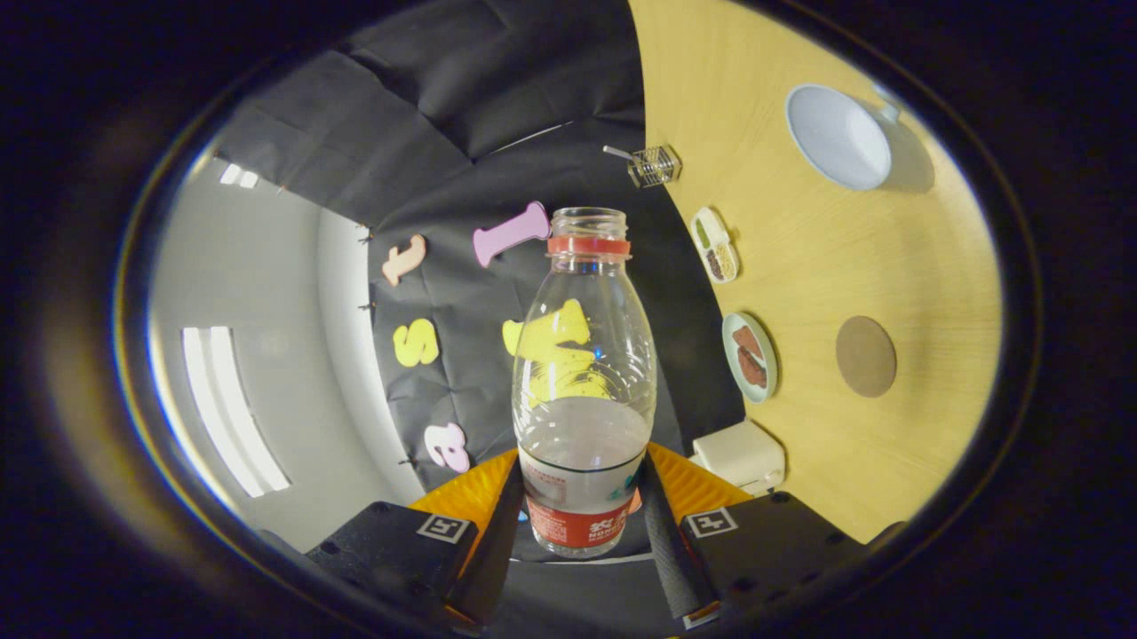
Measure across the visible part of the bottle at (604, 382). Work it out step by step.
Actual size ≈ 5.3 cm
Endpoints: (513, 382), (655, 382)
Size in the image = 655 − 513 = 142 px
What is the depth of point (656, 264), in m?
0.736
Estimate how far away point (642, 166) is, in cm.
49.7
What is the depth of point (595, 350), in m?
0.095
